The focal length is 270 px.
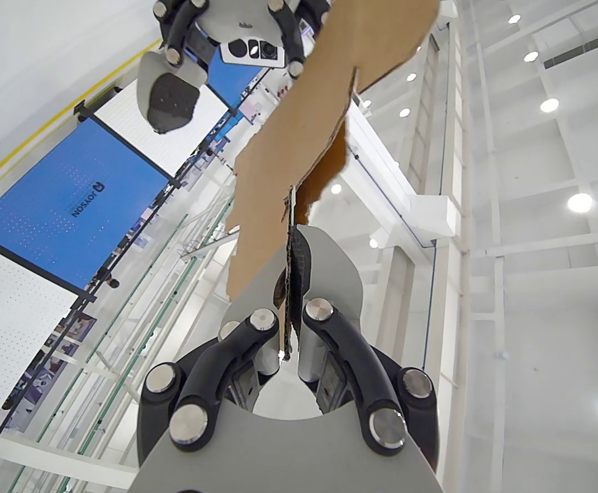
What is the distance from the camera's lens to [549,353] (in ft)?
8.533

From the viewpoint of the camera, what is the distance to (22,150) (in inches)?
78.11

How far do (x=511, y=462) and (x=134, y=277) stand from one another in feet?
18.185

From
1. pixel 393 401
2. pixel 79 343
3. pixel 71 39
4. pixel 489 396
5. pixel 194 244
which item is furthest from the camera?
pixel 194 244

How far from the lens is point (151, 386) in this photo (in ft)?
0.229

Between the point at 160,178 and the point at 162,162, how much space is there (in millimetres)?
184

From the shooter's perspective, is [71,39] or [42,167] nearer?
[71,39]

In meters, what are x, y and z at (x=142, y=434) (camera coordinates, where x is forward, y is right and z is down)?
(0.061, -0.037, 0.044)

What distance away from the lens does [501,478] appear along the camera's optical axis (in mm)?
2535

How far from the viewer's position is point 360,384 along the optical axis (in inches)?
2.58

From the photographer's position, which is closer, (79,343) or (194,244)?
(79,343)

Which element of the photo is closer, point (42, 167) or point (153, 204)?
point (42, 167)

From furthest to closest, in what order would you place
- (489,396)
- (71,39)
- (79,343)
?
1. (79,343)
2. (489,396)
3. (71,39)

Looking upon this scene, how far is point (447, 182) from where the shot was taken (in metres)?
3.602

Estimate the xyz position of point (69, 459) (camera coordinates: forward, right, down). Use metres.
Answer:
(2.185, -2.022, 1.882)

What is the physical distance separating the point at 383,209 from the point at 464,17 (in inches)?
211.15

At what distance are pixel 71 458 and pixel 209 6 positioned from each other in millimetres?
3482

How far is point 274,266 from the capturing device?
0.106 metres

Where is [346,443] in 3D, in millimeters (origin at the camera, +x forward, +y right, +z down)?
(56, 9, 42)

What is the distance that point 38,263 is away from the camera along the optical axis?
2036 millimetres

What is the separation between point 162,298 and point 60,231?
280.1 centimetres

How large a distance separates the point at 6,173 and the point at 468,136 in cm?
555.5

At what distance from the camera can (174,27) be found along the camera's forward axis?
0.169 metres
